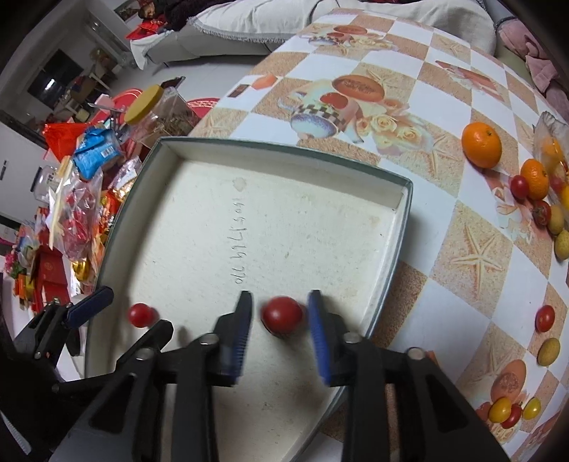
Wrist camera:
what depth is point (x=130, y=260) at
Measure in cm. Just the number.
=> 17.5
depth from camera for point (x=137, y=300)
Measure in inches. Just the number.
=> 6.6
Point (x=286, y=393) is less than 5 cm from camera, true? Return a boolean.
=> False
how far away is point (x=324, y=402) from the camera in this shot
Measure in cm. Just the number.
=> 11.1
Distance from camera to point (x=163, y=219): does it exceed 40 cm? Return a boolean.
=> False
